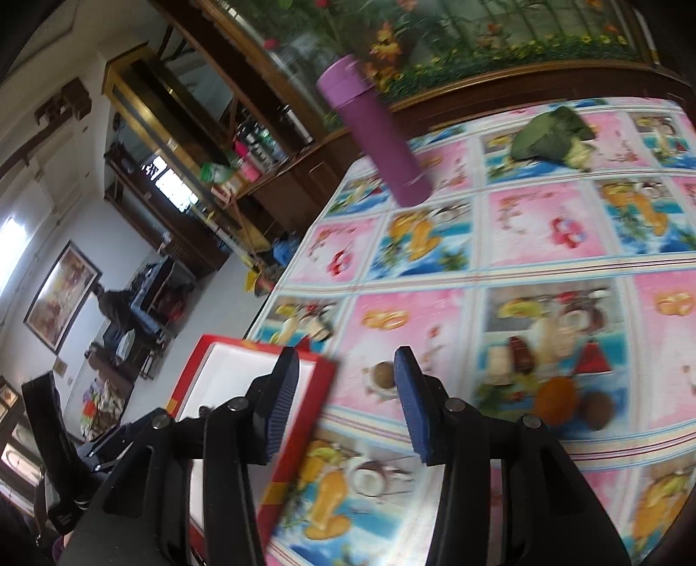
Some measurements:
how far away is the tabletop @ (x=522, y=270) from the camera in this shot
=> 20.2 cm
Measure point (x=467, y=225) to the tabletop @ (x=522, y=270), straight line.
=> 9.6 cm
Quick one: depth of point (x=132, y=285)?
=> 331.7 cm
